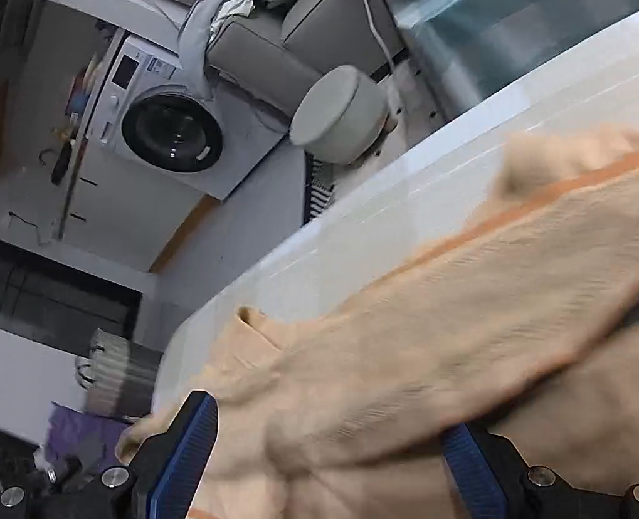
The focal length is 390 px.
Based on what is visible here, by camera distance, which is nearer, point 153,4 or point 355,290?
point 355,290

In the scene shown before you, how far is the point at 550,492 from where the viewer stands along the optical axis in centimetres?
5.6

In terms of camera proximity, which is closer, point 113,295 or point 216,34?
point 216,34

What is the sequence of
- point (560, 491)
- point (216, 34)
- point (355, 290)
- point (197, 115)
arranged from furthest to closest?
point (197, 115) > point (216, 34) > point (355, 290) > point (560, 491)

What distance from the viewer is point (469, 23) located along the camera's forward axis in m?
0.46

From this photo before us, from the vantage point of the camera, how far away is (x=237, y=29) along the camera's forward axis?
1.20 m

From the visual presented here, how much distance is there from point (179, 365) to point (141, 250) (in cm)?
283.9

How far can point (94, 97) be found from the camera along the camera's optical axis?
1655mm

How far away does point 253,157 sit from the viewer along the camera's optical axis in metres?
2.06

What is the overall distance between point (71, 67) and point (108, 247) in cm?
151.1

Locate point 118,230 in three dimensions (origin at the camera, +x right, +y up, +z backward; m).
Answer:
(-1.557, 0.254, -2.705)

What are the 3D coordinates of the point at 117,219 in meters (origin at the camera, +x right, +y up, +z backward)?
(-1.498, 0.328, -2.581)

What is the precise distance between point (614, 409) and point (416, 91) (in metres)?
1.27

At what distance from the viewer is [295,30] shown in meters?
1.21

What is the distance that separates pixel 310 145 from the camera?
3.771 feet

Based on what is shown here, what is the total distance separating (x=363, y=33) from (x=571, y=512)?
56.01 inches

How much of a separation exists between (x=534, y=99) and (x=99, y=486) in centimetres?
23.2

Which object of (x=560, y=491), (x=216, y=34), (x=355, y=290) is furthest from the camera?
(x=216, y=34)

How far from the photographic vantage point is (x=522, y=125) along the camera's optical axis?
0.17m

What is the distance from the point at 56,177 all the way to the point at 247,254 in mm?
1706

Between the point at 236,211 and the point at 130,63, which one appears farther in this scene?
the point at 236,211

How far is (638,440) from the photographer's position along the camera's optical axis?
2.91 inches

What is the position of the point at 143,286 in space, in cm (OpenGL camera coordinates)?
(-154.4, -20.6, -313.3)
